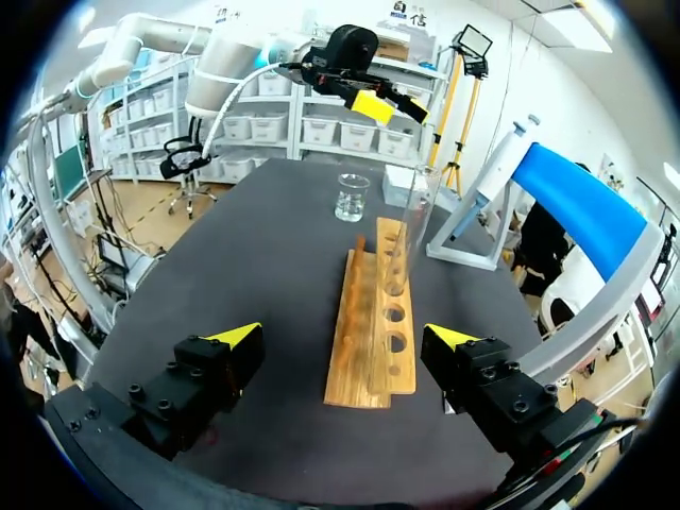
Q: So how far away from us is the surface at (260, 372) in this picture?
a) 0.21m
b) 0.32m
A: a
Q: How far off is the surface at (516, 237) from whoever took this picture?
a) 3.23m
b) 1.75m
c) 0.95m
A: b
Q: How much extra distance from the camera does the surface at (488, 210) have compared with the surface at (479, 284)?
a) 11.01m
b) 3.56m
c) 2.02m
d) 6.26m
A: c
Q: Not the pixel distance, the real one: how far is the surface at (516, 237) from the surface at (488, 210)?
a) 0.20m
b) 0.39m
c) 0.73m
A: c
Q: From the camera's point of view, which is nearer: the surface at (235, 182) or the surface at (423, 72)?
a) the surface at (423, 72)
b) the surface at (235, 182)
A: a
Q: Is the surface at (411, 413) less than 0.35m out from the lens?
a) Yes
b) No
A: a
